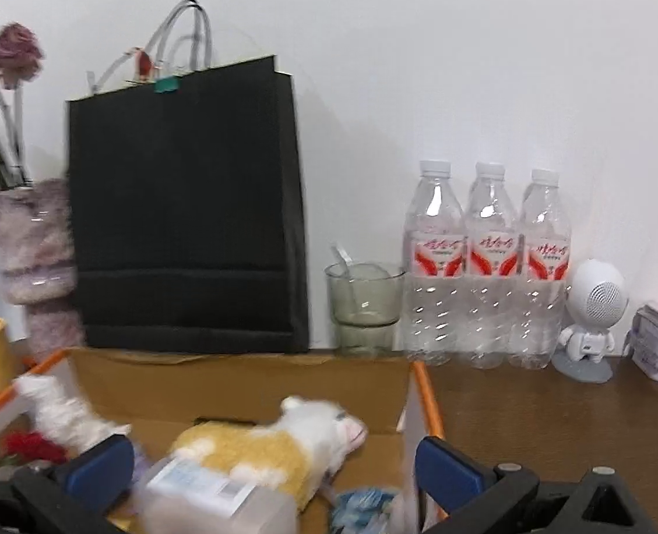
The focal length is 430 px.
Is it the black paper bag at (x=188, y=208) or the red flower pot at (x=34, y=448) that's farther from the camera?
The black paper bag.
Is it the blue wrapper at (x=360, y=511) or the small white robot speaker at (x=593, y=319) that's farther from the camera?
The small white robot speaker.
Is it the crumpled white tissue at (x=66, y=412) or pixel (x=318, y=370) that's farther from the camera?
Pixel (x=318, y=370).
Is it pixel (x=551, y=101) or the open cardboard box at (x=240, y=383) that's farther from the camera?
Pixel (x=551, y=101).
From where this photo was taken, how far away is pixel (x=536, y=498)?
Approx. 7.6 centimeters.
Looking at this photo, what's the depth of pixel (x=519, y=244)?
Approx. 44.2 centimeters.
